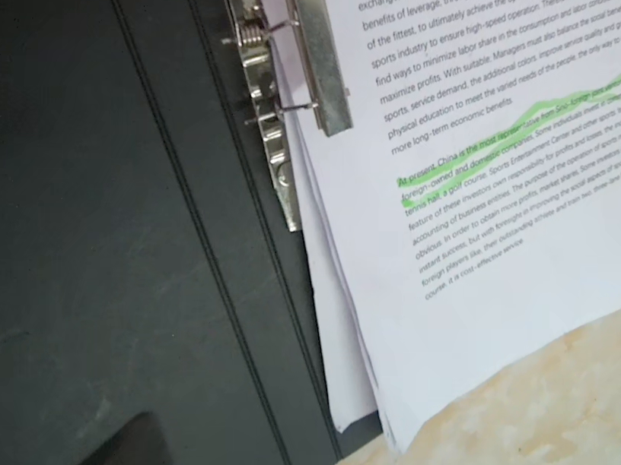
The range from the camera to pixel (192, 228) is 18.2cm.
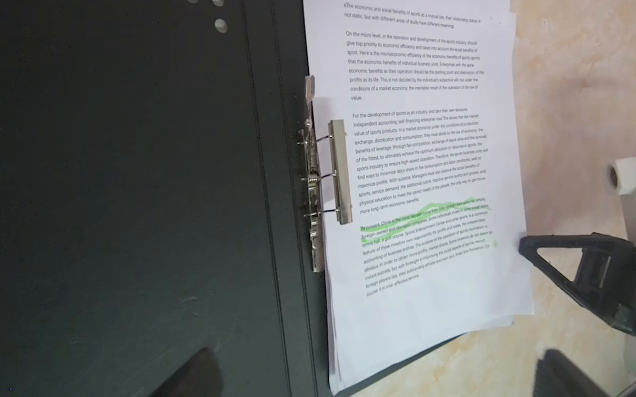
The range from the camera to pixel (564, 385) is 7.5cm.
